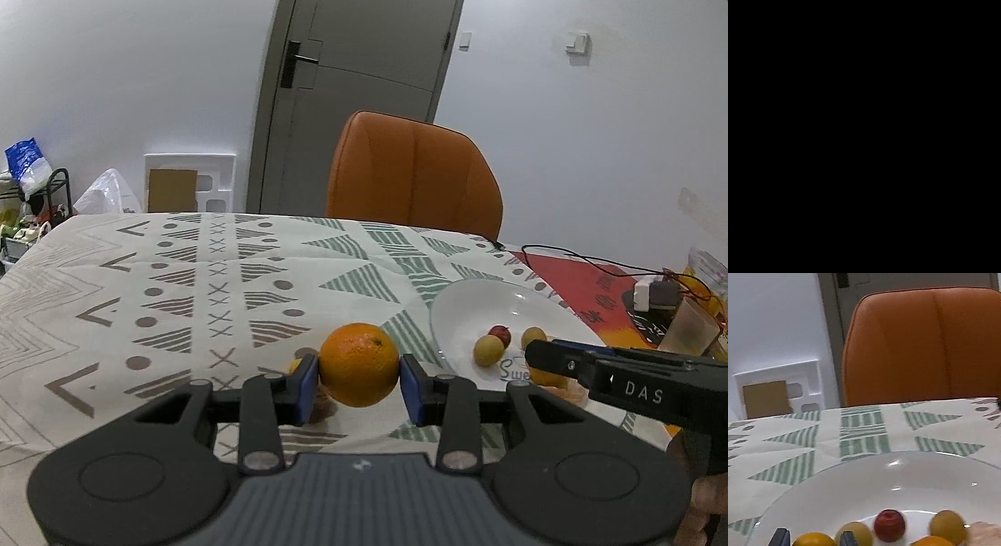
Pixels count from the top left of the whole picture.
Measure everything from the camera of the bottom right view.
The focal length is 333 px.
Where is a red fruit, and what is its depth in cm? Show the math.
Position in the image: (890, 525)
Endpoints: (872, 526), (906, 526)
Apparent size = 906 − 872 = 34 px
Actual size ≈ 2.5 cm
Distance from the camera = focal length × actual size / apparent size = 333 × 2.5 / 34 = 24.5 cm
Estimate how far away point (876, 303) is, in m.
0.650
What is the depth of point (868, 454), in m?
0.350
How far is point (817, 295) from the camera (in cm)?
149.0
